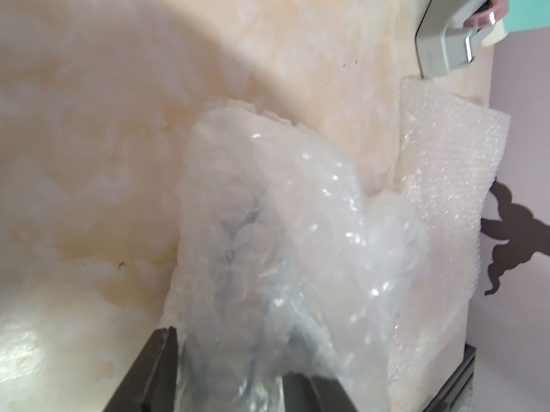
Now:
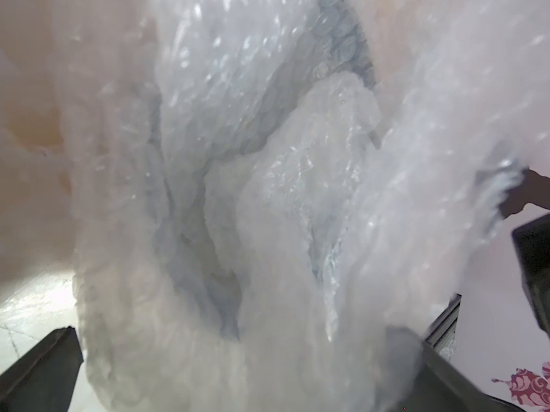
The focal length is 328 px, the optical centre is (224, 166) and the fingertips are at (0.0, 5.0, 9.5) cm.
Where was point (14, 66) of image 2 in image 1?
[64, 194]
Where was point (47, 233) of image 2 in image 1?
[83, 337]
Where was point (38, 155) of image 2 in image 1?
[80, 266]
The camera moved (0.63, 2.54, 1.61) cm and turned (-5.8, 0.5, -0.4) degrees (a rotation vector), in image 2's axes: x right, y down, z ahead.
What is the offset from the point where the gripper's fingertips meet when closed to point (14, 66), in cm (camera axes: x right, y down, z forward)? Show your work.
Match in image 1: (64, 194)
Lens distortion: small, but non-square pixels can throw off triangulation
Estimated depth ≈ 10.0 cm
Right of the camera ≈ -6.4 cm
Down from the camera ≈ -2.8 cm
From the fingertips = (right, down, depth) − fingertips = (-6.4, -2.8, 10.0) − (0.0, 5.0, 9.5) = (-6.4, -7.8, 0.5) cm
Between the fingers? no
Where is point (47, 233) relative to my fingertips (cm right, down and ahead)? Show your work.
Match in image 1: (83, 337)
Lens distortion: small, but non-square pixels can throw off triangulation
Estimated depth ≈ 11.3 cm
Right of the camera = (x − centre x) × depth ÷ focal length = (47 − 224) × 11.3 ÷ 328 = -6.1 cm
Down from the camera = (y − centre y) × depth ÷ focal length = (233 − 166) × 11.3 ÷ 328 = 2.3 cm
From the fingertips = (right, down, depth) − fingertips = (-6.1, 2.3, 11.3) − (0.0, 5.0, 9.5) = (-6.1, -2.7, 1.8) cm
Between the fingers? no
